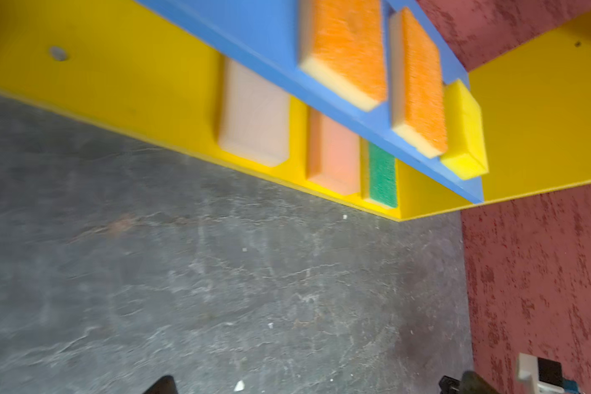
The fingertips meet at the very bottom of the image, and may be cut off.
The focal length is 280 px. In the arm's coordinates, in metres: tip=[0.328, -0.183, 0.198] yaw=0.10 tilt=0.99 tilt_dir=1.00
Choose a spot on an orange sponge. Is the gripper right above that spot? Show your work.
Orange sponge: pixel (342, 17)
Spot straight below the gripper: (150, 342)
Error right in the picture ≈ 0.042 m
Error up in the picture ≈ 0.195 m
Picture right, in the arm's axes = (cos(yaw), sin(yaw)) = (cos(0.10), sin(0.10)) = (0.995, 0.100)
Picture up, in the arm's axes = (-sin(yaw), cos(yaw)) = (-0.100, 0.995)
Move = error right × picture right + error up × picture up = 0.042 × (0.995, 0.100) + 0.195 × (-0.100, 0.995) = (0.022, 0.198) m
Goal = tip + move = (0.328, -0.183) + (0.022, 0.198) = (0.350, 0.015) m
Distance to move = √(0.022² + 0.198²) = 0.199 m
Lined up (within 0.02 m)? 0.199 ≥ 0.02, so no
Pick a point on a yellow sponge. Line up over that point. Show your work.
Yellow sponge: pixel (465, 156)
Spot straight below the gripper: (150, 342)
Error right in the picture ≈ 0.238 m
Error up in the picture ≈ 0.171 m
Picture right, in the arm's axes = (cos(yaw), sin(yaw)) = (cos(0.10), sin(0.10)) = (0.995, 0.100)
Picture up, in the arm's axes = (-sin(yaw), cos(yaw)) = (-0.100, 0.995)
Move = error right × picture right + error up × picture up = 0.238 × (0.995, 0.100) + 0.171 × (-0.100, 0.995) = (0.220, 0.194) m
Goal = tip + move = (0.328, -0.183) + (0.220, 0.194) = (0.548, 0.011) m
Distance to move = √(0.220² + 0.194²) = 0.293 m
Lined up to begin with (within 0.02 m)? 0.293 ≥ 0.02, so no
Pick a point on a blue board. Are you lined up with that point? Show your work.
Blue board: pixel (238, 12)
Spot straight below the gripper: (150, 342)
Error right in the picture ≈ -0.018 m (measured in the arm's xy plane; from this camera angle, the point appears right of the landing spot)
Error up in the picture ≈ 0.169 m
Picture right, in the arm's axes = (cos(yaw), sin(yaw)) = (cos(0.10), sin(0.10)) = (0.995, 0.100)
Picture up, in the arm's axes = (-sin(yaw), cos(yaw)) = (-0.100, 0.995)
Move = error right × picture right + error up × picture up = -0.018 × (0.995, 0.100) + 0.169 × (-0.100, 0.995) = (-0.035, 0.166) m
Goal = tip + move = (0.328, -0.183) + (-0.035, 0.166) = (0.293, -0.017) m
Distance to move = √((-0.035)² + 0.166²) = 0.170 m
Lined up (within 0.02 m)? 0.170 ≥ 0.02, so no
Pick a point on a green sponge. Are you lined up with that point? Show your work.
Green sponge: pixel (378, 170)
Spot straight below the gripper: (150, 342)
Error right in the picture ≈ 0.276 m
Error up in the picture ≈ 0.214 m
Picture right, in the arm's axes = (cos(yaw), sin(yaw)) = (cos(0.10), sin(0.10)) = (0.995, 0.100)
Picture up, in the arm's axes = (-sin(yaw), cos(yaw)) = (-0.100, 0.995)
Move = error right × picture right + error up × picture up = 0.276 × (0.995, 0.100) + 0.214 × (-0.100, 0.995) = (0.253, 0.241) m
Goal = tip + move = (0.328, -0.183) + (0.253, 0.241) = (0.581, 0.058) m
Distance to move = √(0.253² + 0.241²) = 0.349 m
Lined up (within 0.02 m)? 0.349 ≥ 0.02, so no
